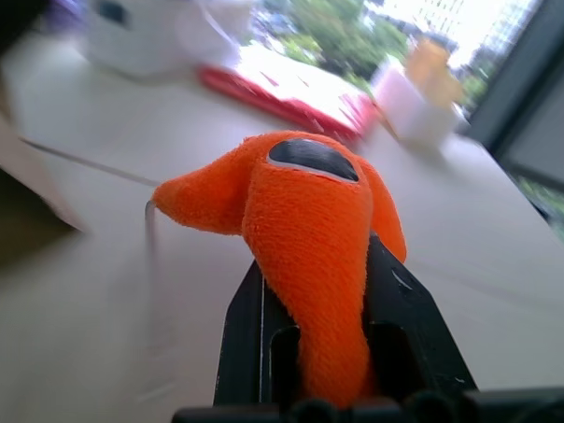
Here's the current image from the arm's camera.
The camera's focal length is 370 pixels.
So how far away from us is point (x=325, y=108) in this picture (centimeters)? 43.7
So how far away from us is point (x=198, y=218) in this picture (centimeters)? 11.1
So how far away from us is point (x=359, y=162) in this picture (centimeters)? 10.4
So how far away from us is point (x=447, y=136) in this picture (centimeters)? 55.4
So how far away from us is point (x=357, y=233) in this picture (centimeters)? 7.2
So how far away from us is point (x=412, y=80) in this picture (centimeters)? 49.2
